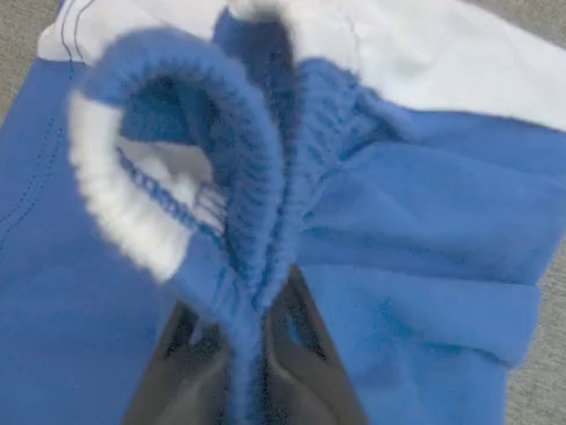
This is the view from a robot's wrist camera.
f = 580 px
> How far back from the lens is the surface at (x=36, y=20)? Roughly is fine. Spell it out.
Two hundred twelve millimetres
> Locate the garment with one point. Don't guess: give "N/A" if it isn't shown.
(x=26, y=291)
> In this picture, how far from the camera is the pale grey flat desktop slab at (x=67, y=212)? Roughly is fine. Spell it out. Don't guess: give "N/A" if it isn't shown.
N/A
